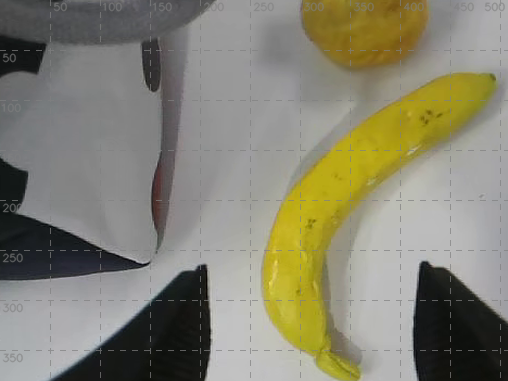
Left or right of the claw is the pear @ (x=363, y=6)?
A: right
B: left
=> A
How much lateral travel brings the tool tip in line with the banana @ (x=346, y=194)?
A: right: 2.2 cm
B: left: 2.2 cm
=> A
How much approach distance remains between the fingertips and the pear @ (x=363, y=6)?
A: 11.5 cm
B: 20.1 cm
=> B
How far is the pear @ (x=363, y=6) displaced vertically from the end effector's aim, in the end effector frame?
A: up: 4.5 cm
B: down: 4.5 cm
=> A
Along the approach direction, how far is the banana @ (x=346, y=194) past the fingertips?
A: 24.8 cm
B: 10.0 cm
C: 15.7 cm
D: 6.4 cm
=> C
